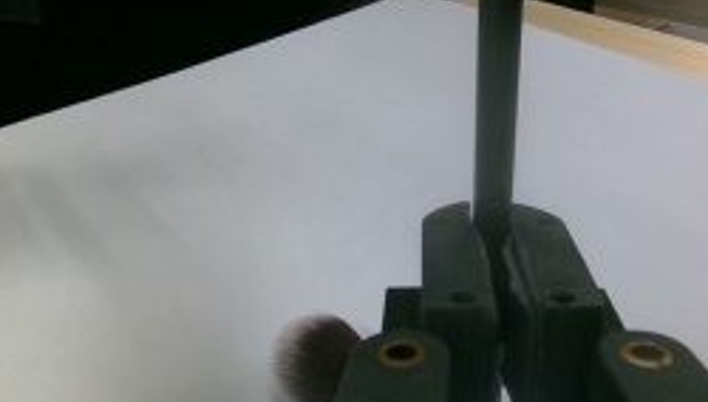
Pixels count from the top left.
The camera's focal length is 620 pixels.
Question: What is the true 3D distance from the spot at pixel (143, 355) to the spot at pixel (261, 261)? Answer in a sentence.
Answer: Measured point to point, the spot at pixel (143, 355) and the spot at pixel (261, 261) are 6.8 centimeters apart.

Question: How far from the camera would you say the spot at pixel (261, 261) is? Answer in a sentence.
Answer: From where the picture was taken, the spot at pixel (261, 261) is about 31.3 centimeters away.

Question: If you measured straight from the spot at pixel (177, 259) to the spot at pixel (601, 134) with a ruler, what would you get? Answer in a sentence.
Answer: The spot at pixel (177, 259) and the spot at pixel (601, 134) sit about 24.6 centimeters from each other.

Question: From the camera, how far is the spot at pixel (143, 355)? Answer in a sentence.
Answer: The estimated depth of the spot at pixel (143, 355) from the camera is 27.6 centimeters.

